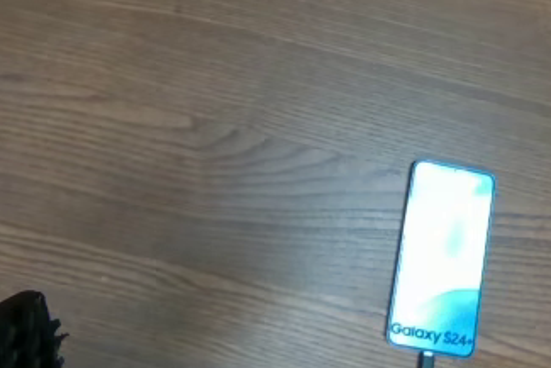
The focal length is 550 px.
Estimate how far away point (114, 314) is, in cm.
44.1
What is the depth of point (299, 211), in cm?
47.4
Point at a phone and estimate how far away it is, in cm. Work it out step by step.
Position in the image: (443, 256)
Endpoints: (429, 351), (453, 166)
Apparent size = sqrt((453 - 429)^2 + (351 - 166)^2) = 187 px
Real size ≈ 15.8 cm
Depth = focal length * real size / apparent size = 550 * 15.8 / 187 = 46.5 cm
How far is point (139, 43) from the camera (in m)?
0.484
